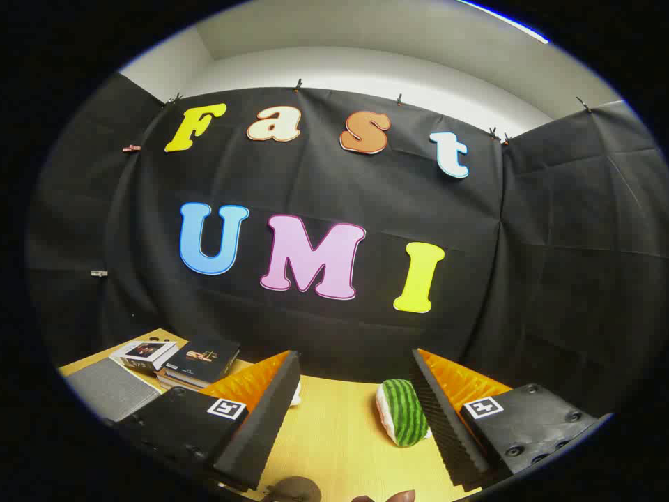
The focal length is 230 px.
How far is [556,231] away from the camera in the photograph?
57.4 cm

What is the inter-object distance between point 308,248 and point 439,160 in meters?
0.716

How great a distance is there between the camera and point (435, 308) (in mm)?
860

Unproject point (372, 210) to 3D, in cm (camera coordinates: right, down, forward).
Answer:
(14.1, -17.5, 84.5)

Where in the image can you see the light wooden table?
(339, 439)

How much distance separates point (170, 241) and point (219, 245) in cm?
27.2

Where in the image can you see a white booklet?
[143,354]

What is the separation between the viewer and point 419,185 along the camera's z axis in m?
0.858

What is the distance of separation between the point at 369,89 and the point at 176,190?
1.082 meters

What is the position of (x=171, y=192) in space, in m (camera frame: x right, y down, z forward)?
(-0.752, -0.307, 0.811)

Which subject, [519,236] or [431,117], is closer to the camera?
[519,236]

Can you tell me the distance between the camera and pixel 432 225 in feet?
2.819

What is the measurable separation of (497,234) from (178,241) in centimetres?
144.0

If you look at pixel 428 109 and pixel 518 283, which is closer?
pixel 518 283

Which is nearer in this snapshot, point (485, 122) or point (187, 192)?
point (187, 192)

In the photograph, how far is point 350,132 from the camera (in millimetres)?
843

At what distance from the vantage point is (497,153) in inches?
35.23

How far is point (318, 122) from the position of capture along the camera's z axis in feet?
2.726

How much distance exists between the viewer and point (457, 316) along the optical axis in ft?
2.839
